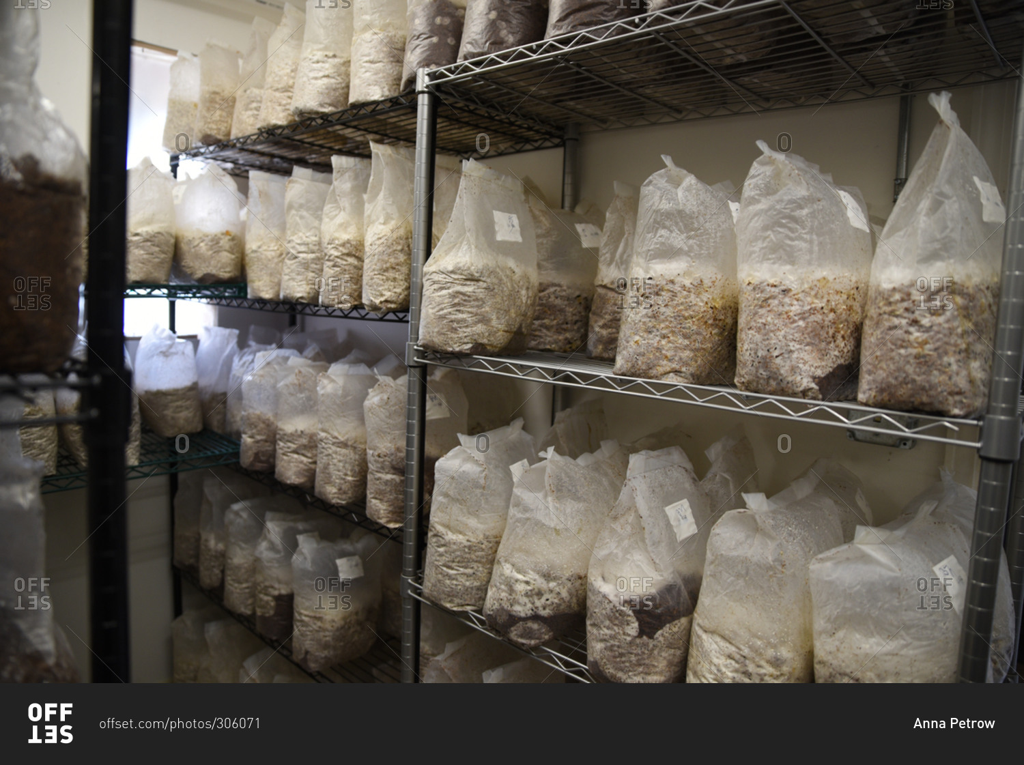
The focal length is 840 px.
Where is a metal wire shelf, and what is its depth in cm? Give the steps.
Location: (719, 396)
Edges: (416, 350), (977, 437)
Span in the image = √((977 - 416)² + (437 - 350)²) = 568 px
Real span ≈ 88.4 cm
Distance = focal length × real span / span in the image = 840 × 88.4 / 568 = 130.7 cm
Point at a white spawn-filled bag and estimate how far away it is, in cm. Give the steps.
Location: (937, 282)
Edges: (919, 409), (949, 95)
Span in the image = √((949 - 919)² + (409 - 95)²) = 315 px
Real span ≈ 40.4 cm
Distance = focal length × real span / span in the image = 840 × 40.4 / 315 = 107.7 cm
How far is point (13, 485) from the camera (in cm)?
83.6
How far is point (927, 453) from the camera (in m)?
1.444
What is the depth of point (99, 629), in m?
0.850
